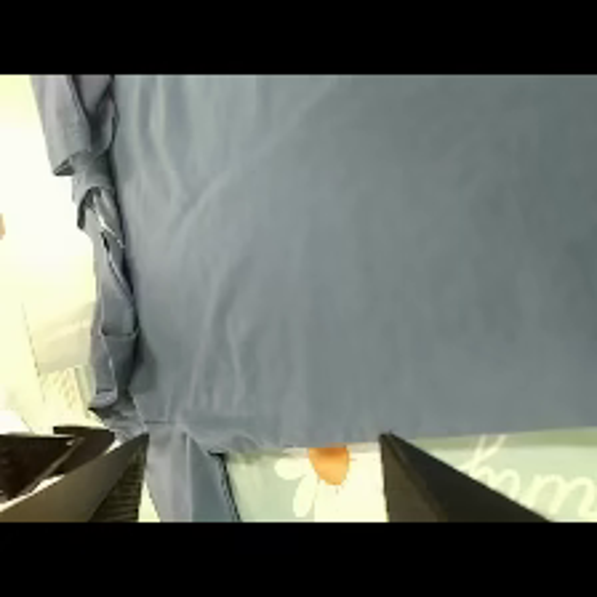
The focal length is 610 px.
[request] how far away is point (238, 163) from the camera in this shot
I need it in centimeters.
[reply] Around 35.7 cm
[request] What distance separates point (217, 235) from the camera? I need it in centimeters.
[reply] Around 39.4 cm
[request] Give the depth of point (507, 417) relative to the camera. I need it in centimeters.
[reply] Around 23.6 cm
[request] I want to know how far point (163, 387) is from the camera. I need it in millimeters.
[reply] Around 518 mm
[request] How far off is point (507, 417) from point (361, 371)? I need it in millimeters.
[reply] Around 81 mm
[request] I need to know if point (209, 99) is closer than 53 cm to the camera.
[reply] Yes
